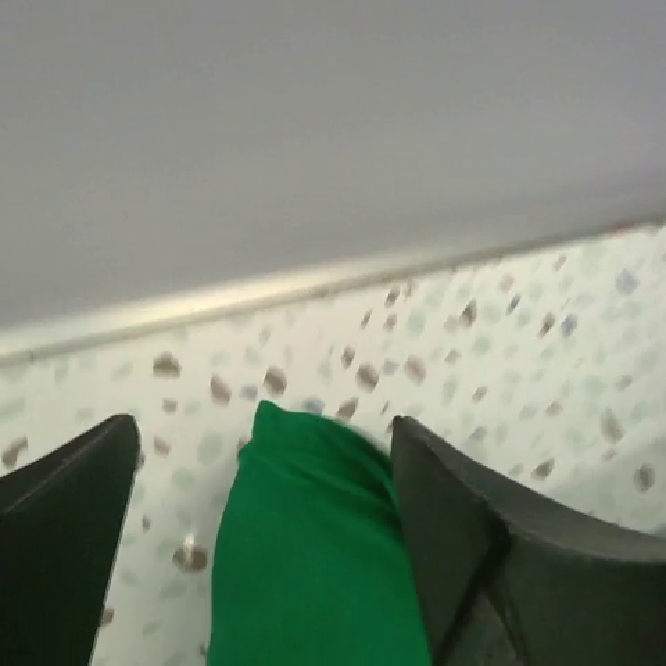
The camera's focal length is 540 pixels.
Compared with the fingertips, the green cloth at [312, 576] sits off to the side by 22 mm to the right.
Only counting the approach direction, the green cloth is forward of the fingertip plane by 35 mm.
